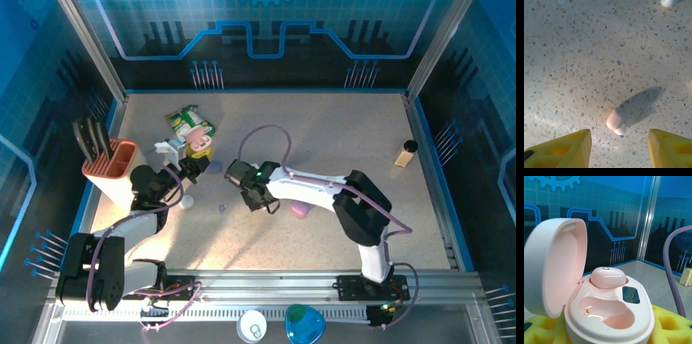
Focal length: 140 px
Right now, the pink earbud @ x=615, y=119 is 3.8 centimeters from the gripper tips.
